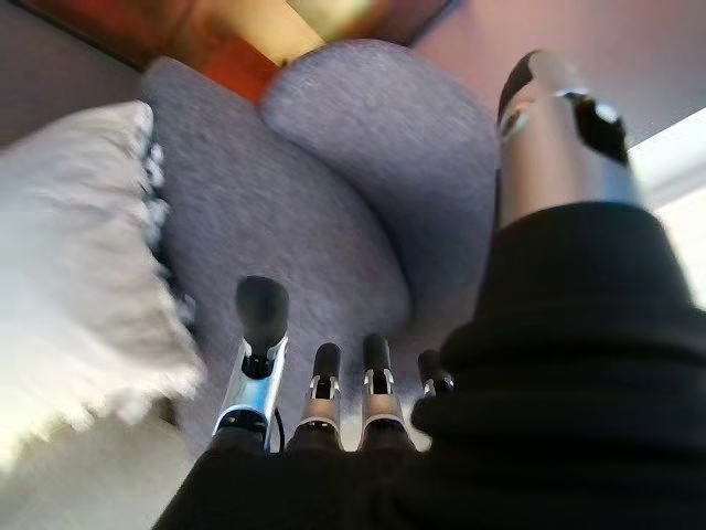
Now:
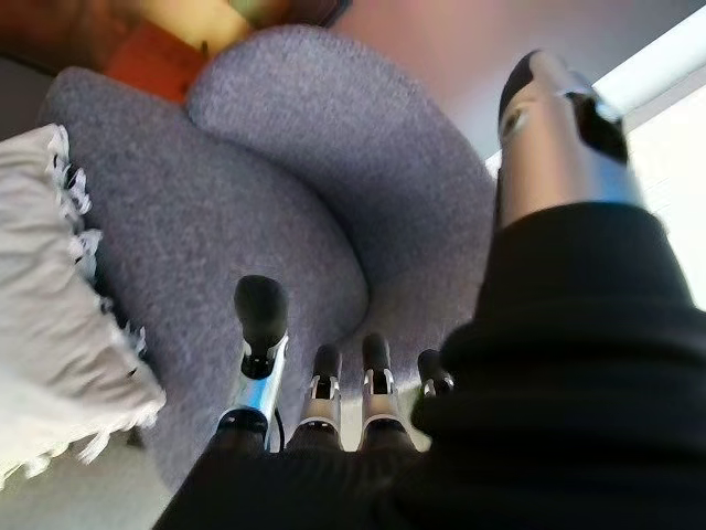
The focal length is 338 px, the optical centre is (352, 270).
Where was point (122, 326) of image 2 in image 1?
[173, 291]
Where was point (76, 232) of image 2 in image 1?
[146, 201]
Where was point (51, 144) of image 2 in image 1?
[136, 119]
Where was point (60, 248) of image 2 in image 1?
[128, 211]
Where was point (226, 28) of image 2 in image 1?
[307, 48]
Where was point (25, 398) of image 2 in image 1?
[72, 339]
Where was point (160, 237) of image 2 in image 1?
[219, 214]
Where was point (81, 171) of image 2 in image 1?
[157, 147]
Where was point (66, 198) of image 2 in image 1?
[142, 168]
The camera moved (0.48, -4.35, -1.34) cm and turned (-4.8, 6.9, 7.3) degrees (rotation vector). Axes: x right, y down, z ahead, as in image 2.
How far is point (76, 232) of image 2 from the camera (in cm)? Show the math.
In image 1: (146, 201)
Lens distortion: small
Without the rotation = (146, 201) rotated by (4.8, -6.9, -7.3) degrees = (71, 196)
Parallax in y = 196 - 232 = -36 px
Pixels from centre = 196 - 270 = -74 px
Depth = (focal length × move down - pixels from centre × move ahead) / parallax = (338 × (-4.35) - (-74) × (-1.34)) / (-36) = (-1470.3 - 99.16) / (-36) = -1569.46 / (-36) = 43.6 cm
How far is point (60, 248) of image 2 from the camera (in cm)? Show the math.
In image 1: (128, 211)
Lens distortion: small
Without the rotation = (128, 211) rotated by (4.8, -6.9, -7.3) degrees = (51, 209)
Parallax in y = 209 - 248 = -39 px
Pixels from centre = 209 - 270 = -61 px
Depth = (focal length × move down - pixels from centre × move ahead) / parallax = (338 × (-4.35) - (-61) × (-1.34)) / (-39) = (-1470.3 - 81.74) / (-39) = -1552.04 / (-39) = 39.8 cm
